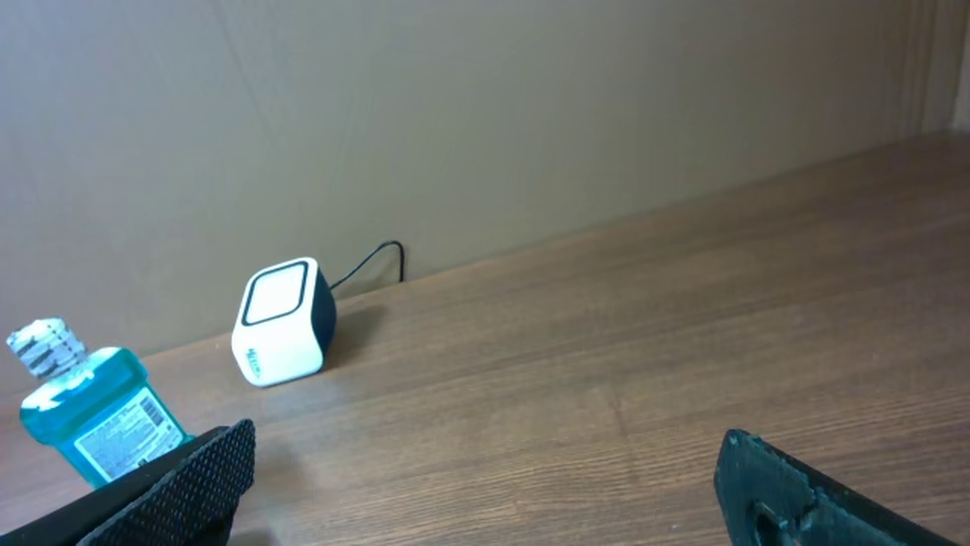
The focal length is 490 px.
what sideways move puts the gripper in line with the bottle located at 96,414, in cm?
Maybe 27.4 centimeters to the left.
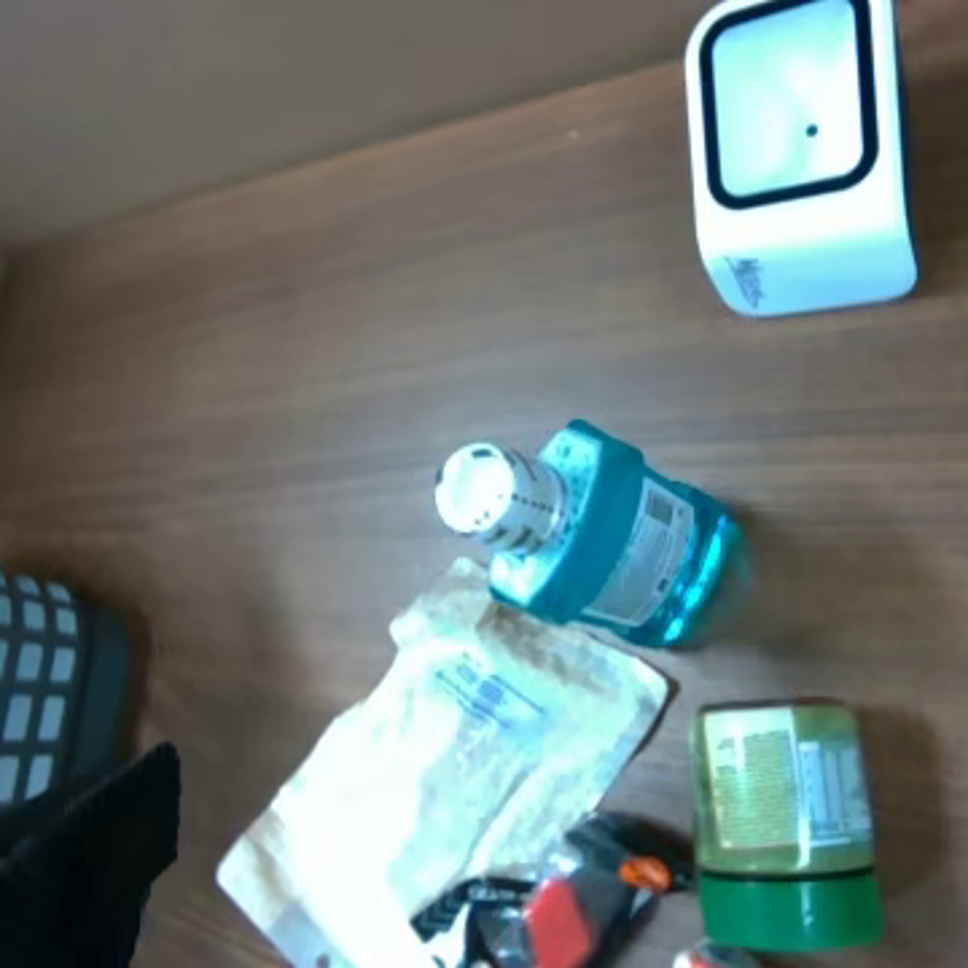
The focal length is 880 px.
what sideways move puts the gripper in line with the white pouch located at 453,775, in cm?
Maybe 6.2 centimeters to the left.
